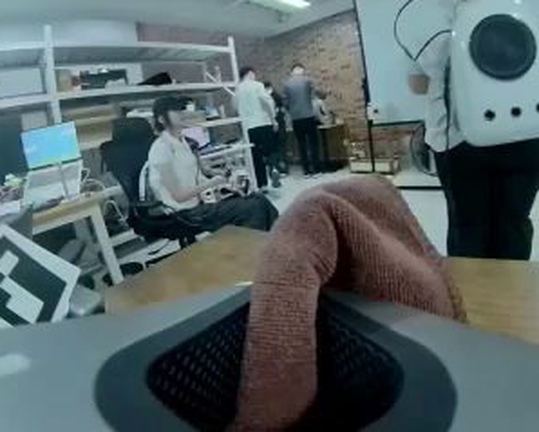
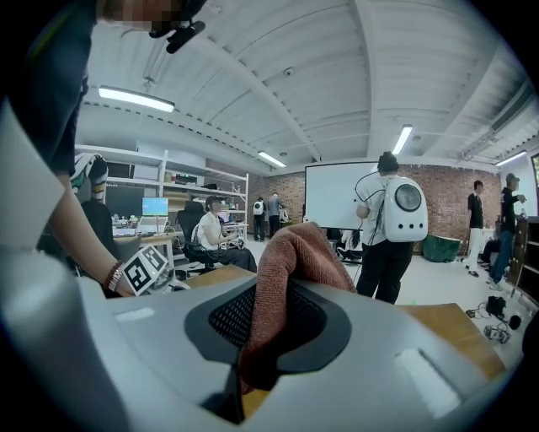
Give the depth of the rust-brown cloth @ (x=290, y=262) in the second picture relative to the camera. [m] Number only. 0.10
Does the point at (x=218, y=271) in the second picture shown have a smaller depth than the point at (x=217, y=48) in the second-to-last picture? Yes
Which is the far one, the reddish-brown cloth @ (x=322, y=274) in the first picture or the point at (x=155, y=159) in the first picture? point at (x=155, y=159) in the first picture
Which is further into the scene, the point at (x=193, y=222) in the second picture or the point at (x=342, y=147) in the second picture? point at (x=342, y=147) in the second picture
